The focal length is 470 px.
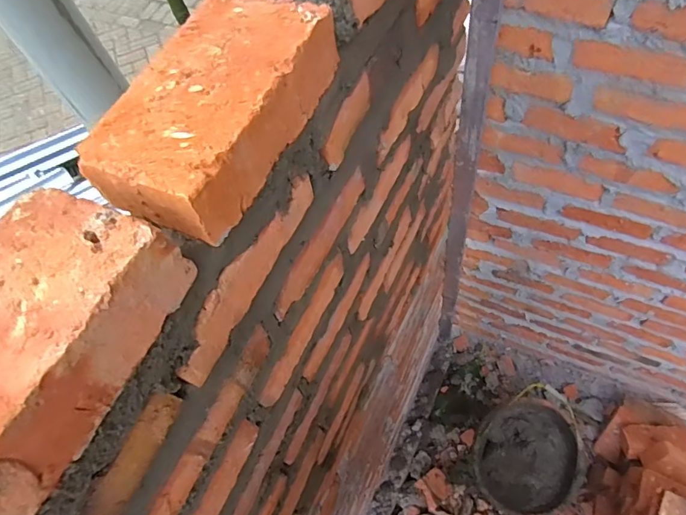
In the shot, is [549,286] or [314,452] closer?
[314,452]

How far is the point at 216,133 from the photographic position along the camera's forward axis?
0.254m

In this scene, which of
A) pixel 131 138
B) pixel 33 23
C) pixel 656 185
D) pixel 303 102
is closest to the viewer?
pixel 131 138

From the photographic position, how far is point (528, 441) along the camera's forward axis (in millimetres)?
1117

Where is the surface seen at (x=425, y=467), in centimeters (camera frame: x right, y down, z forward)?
(23.3, 59.4, 127.1)

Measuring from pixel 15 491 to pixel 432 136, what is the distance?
0.536 metres

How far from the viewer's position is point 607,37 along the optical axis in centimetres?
56.7

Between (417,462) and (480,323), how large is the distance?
0.432m

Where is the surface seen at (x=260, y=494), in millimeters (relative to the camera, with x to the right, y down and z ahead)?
(-76, 220, 429)

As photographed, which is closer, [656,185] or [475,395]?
[656,185]

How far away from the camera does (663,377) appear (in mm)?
1122

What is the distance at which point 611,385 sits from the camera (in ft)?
4.104

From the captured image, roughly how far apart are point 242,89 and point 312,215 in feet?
0.384

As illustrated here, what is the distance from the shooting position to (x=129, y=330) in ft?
0.736

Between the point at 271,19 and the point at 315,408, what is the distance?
373 mm

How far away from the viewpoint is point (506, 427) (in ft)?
3.755

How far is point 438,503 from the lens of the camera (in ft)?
3.881

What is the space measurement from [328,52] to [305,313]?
20.8 cm

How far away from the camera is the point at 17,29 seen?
156.5 cm

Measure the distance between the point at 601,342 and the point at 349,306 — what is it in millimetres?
899

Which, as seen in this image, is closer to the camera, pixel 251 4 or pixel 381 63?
pixel 251 4

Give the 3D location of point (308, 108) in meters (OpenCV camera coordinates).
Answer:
(-0.021, -0.094, 0.309)

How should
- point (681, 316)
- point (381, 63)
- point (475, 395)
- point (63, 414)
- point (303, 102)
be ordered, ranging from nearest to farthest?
point (63, 414), point (303, 102), point (381, 63), point (681, 316), point (475, 395)
